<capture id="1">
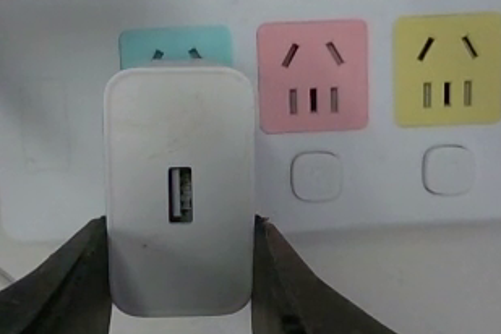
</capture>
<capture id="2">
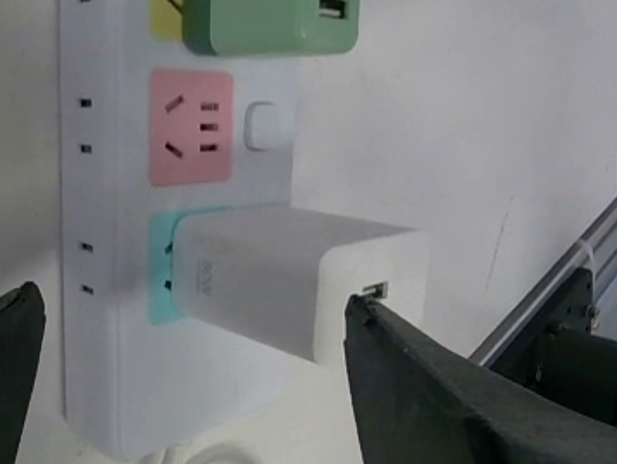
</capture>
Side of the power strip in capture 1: right.
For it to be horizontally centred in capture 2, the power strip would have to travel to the right.
